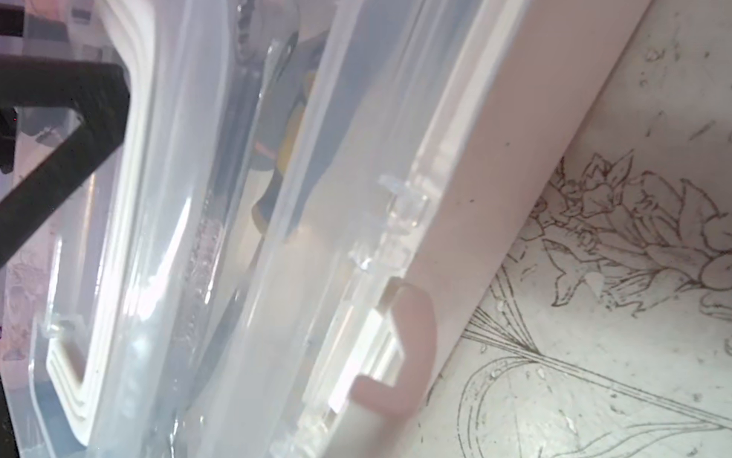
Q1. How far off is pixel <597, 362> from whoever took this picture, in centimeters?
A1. 16

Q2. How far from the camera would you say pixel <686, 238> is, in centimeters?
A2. 15

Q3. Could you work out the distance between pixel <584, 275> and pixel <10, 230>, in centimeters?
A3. 16

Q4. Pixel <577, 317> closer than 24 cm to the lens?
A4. yes

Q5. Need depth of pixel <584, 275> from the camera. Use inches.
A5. 7

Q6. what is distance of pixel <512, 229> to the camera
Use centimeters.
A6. 18

